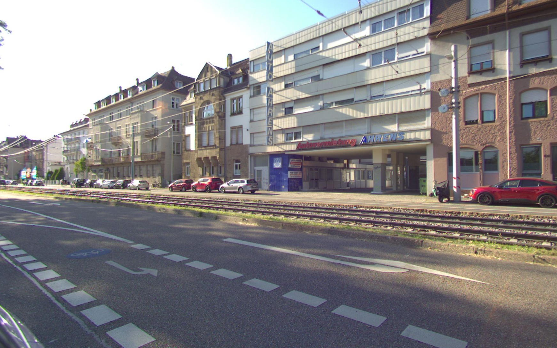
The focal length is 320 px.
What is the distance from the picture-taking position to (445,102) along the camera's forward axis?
23614 mm

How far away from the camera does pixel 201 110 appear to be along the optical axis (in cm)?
4189

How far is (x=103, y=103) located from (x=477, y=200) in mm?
70483

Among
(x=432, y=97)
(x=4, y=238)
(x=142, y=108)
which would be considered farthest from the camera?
(x=142, y=108)

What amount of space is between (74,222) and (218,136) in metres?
30.0

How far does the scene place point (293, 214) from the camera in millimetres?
13076

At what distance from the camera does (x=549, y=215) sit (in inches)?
481

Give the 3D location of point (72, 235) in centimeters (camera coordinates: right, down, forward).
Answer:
(-505, 147, 775)

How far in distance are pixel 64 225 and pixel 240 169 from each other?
94.5ft

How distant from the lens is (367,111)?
27476 millimetres

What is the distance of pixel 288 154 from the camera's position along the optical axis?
33305mm

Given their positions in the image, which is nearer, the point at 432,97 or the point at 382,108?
the point at 432,97

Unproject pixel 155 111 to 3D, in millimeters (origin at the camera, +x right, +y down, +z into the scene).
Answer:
(-19963, -9816, 51412)

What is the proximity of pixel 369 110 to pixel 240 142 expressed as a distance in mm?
16616

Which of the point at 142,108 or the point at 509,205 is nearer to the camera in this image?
the point at 509,205

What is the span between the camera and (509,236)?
8394 mm

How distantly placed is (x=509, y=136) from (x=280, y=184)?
65.5ft

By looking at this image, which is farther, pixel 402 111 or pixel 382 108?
pixel 382 108

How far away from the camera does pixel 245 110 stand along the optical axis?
3751 centimetres

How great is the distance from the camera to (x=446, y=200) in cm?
2089

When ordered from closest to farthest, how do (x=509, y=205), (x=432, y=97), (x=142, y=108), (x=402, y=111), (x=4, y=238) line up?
(x=4, y=238) → (x=509, y=205) → (x=402, y=111) → (x=432, y=97) → (x=142, y=108)

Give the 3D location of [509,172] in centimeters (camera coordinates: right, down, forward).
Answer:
(1502, -8, 2114)

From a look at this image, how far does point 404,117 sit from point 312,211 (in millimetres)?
15411
